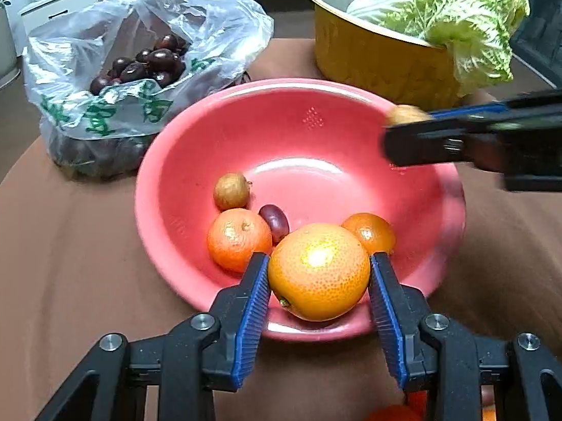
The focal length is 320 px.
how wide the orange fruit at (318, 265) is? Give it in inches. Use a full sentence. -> A gripper closing on the orange fruit at (318, 265) needs an opening of about 1.4 inches.
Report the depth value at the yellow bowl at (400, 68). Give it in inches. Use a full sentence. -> The depth of the yellow bowl at (400, 68) is 11.3 inches.
